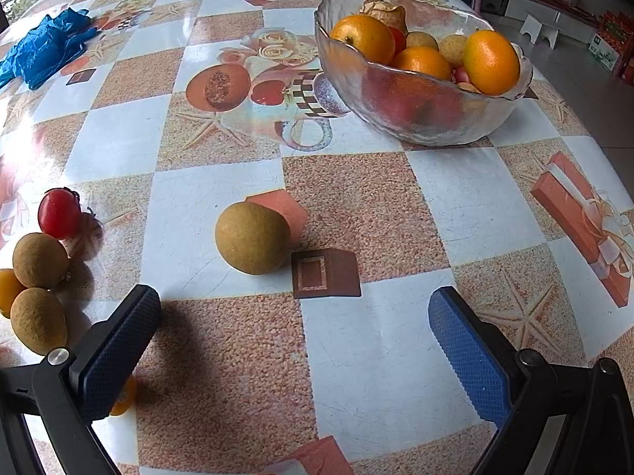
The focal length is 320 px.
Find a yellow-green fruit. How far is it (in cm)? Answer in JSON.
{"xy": [251, 233], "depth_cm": 10.7}
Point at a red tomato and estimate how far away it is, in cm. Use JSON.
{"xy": [59, 212], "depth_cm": 11.5}
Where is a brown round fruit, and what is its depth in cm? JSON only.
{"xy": [39, 259], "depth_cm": 9.8}
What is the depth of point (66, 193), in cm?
12.0
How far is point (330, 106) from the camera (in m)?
0.180
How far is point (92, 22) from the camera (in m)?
0.295
